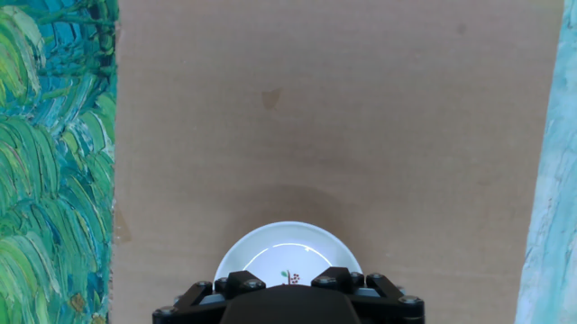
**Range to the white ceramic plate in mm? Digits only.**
281

